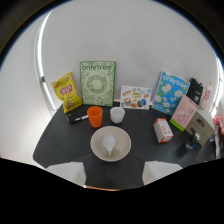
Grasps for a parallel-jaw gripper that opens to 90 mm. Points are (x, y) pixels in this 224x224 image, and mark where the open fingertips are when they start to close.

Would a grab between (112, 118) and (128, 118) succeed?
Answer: No

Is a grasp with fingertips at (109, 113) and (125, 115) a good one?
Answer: Yes

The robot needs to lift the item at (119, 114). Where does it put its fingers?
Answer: [[108, 114], [125, 116]]

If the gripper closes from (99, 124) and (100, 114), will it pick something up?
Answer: Yes

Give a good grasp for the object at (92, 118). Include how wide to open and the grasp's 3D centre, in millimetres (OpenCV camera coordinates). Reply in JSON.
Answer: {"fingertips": [[87, 120], [103, 119]], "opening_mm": 76, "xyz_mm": [-79, 35, 408]}

